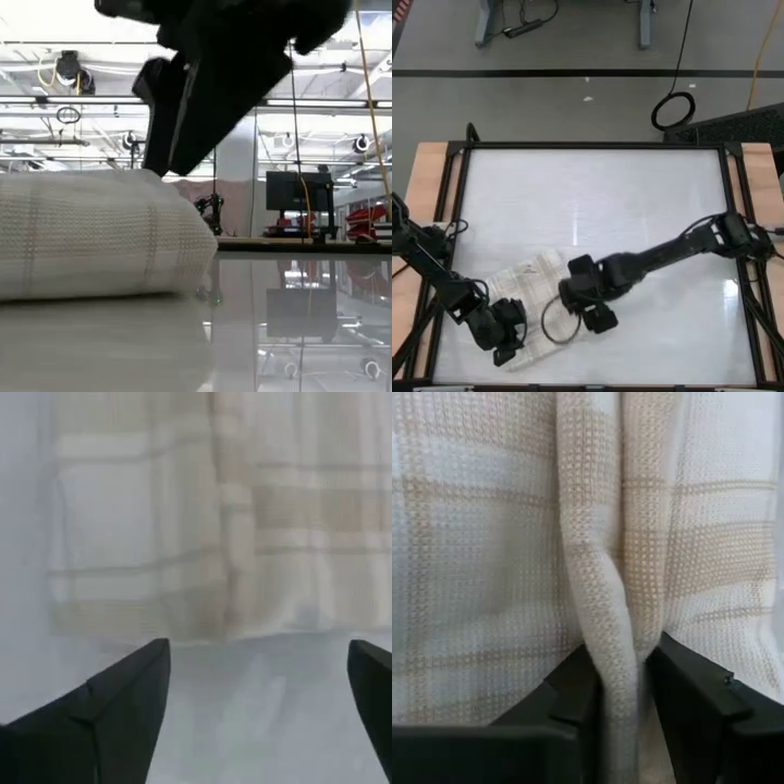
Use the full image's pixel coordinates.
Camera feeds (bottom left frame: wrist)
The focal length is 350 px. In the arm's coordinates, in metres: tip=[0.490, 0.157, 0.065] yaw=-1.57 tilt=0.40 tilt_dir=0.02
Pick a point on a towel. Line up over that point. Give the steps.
Towel: at (314, 522)
Where the gripper would land: (254, 637)
Error right in the image ≈ 0.026 m
Error up in the image ≈ 0.051 m
Image right, in the arm's axes = (cos(yaw), sin(yaw)) = (cos(-1.57), sin(-1.57)) = (0.001, -1.000)
Image up, in the arm's axes = (-sin(yaw), cos(yaw)) = (1.000, 0.001)
Move = error right × image right + error up × image up = 0.026 × (0.001, -1.000) + 0.051 × (1.000, 0.001) = (0.051, -0.026) m
New position = tip + move = (0.490, 0.157) + (0.051, -0.026) = (0.541, 0.131) m
Distance to move = √(0.051² + (-0.026)²) = 0.057 m
Lined up before the move (within 0.02 m)? 0.057 ≥ 0.02, so no
